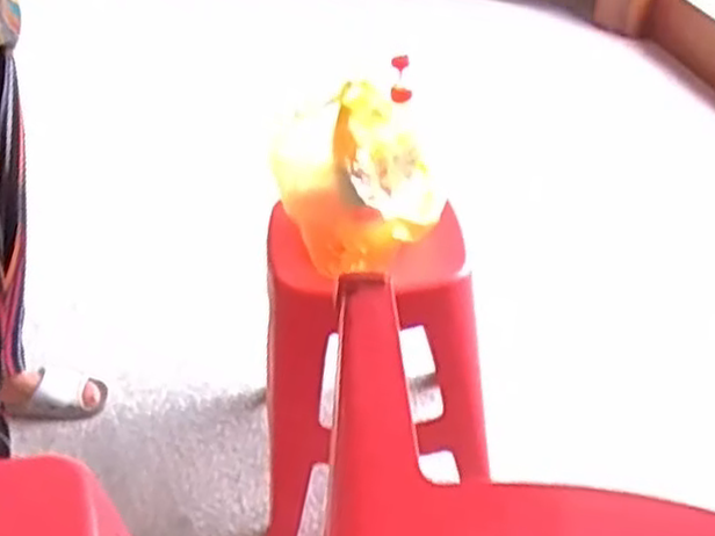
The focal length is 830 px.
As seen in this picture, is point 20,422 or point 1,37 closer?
point 1,37

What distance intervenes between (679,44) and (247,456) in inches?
68.32

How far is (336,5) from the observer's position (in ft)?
7.46

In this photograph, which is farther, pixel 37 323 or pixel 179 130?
pixel 179 130

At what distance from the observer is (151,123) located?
2.15 meters

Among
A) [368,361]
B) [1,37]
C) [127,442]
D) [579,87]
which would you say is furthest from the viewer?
[579,87]

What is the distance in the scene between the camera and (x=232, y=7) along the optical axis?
218.9 centimetres

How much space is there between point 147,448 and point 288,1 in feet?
4.22

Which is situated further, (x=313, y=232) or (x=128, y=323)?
(x=128, y=323)

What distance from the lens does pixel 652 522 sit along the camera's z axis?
52.9 centimetres

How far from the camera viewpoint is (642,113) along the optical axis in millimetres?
2380

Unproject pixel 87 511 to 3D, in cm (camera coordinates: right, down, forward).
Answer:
(-26.4, 23.8, 82.2)

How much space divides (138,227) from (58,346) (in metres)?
0.51

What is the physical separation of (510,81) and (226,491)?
1.52m

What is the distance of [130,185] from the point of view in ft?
6.91

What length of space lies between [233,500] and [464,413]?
1.437 feet

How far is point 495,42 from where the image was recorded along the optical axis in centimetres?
239.1

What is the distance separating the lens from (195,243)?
2.13 metres

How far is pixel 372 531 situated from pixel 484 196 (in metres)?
1.82

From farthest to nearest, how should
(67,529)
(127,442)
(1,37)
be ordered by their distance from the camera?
(127,442) > (1,37) > (67,529)

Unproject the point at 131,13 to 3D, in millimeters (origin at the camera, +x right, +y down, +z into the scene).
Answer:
(-564, -636, 2096)

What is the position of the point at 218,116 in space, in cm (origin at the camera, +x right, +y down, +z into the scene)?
(-36.6, -40.1, 221.3)

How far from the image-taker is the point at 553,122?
2407 millimetres
